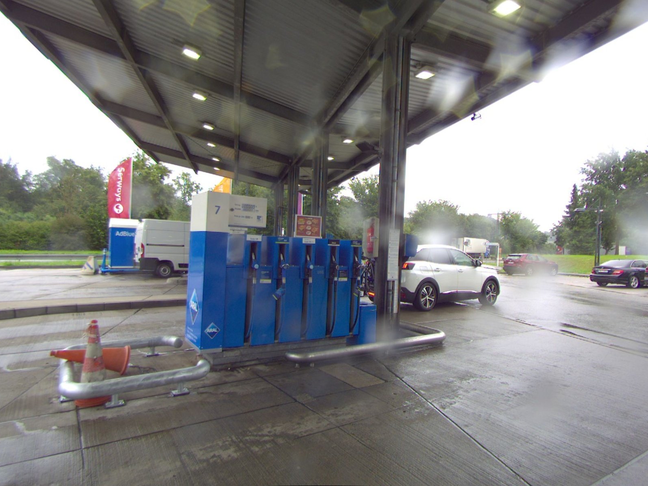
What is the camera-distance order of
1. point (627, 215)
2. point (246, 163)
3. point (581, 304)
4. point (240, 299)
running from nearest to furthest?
point (240, 299), point (581, 304), point (246, 163), point (627, 215)

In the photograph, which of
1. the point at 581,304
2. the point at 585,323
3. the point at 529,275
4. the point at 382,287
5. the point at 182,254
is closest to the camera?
the point at 182,254

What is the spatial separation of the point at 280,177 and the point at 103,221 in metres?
25.1

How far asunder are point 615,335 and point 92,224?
1661 inches

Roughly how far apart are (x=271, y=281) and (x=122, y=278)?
12611 millimetres

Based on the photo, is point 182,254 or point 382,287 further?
point 382,287

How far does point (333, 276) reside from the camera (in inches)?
217

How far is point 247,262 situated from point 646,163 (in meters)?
52.0

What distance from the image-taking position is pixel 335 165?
1932 cm

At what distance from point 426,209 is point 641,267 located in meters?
61.2

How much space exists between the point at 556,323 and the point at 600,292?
15.4m

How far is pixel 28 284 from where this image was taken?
12.4 meters

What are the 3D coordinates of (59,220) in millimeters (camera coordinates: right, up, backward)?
(-24993, 2007, -37551)

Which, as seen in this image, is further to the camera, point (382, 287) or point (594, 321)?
point (594, 321)

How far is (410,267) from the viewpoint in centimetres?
935

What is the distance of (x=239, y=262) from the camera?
4836 millimetres

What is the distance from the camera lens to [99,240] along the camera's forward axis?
4004 centimetres

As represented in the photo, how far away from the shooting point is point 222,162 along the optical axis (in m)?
21.8

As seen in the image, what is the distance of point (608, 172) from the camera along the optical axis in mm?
50284

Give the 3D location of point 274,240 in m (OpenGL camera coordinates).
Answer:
(-0.62, 0.03, -5.04)

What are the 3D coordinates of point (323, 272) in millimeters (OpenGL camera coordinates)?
(-9, -389, -5497)

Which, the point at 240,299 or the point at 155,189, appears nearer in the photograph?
the point at 240,299

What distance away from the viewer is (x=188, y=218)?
492 cm
